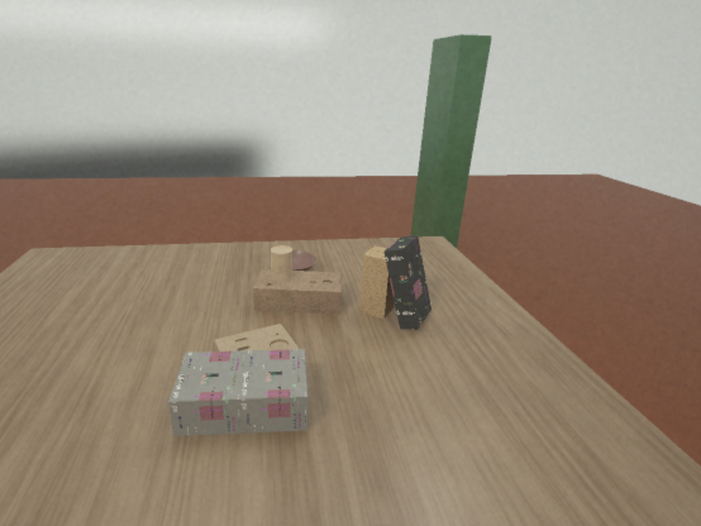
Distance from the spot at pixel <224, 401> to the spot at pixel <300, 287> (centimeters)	25.3
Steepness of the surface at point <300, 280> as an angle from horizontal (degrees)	0
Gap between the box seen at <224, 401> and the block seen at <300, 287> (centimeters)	15.3
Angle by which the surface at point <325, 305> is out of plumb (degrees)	0
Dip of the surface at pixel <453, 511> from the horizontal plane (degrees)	0
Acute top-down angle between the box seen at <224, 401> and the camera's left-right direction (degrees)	8
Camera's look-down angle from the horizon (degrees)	25
